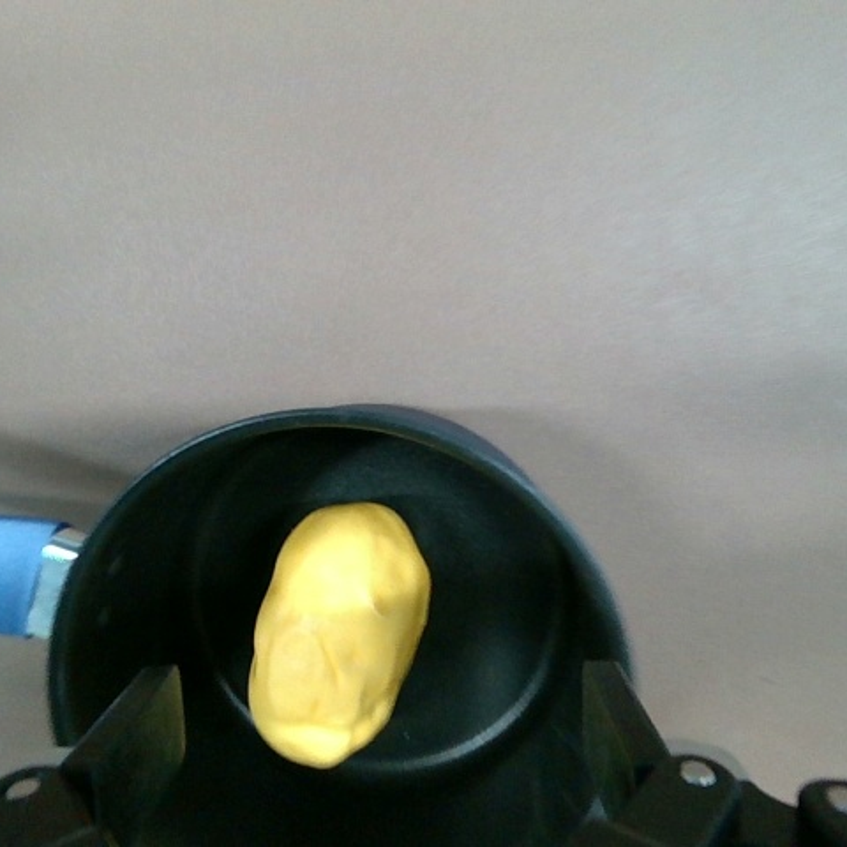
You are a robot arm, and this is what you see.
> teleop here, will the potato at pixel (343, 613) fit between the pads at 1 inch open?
no
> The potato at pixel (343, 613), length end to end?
approximately 3.5 inches
